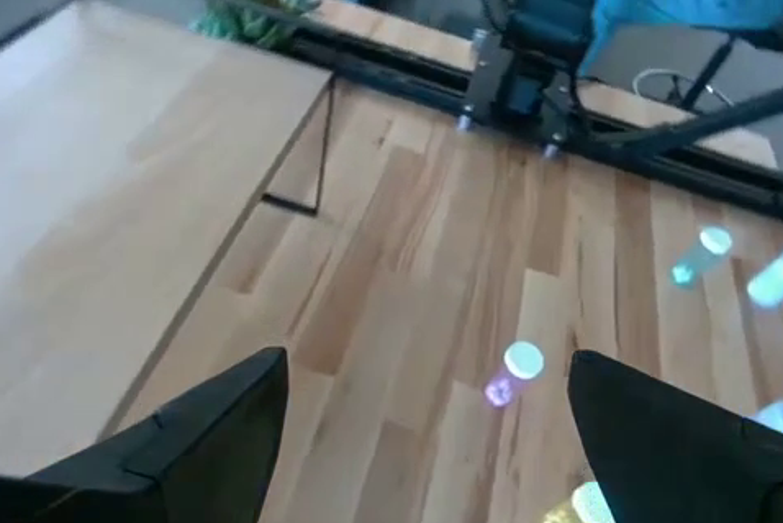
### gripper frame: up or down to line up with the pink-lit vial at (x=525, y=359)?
Down.

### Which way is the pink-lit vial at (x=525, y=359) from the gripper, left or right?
Right.

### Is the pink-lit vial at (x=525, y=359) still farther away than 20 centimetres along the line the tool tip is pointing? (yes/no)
Yes.

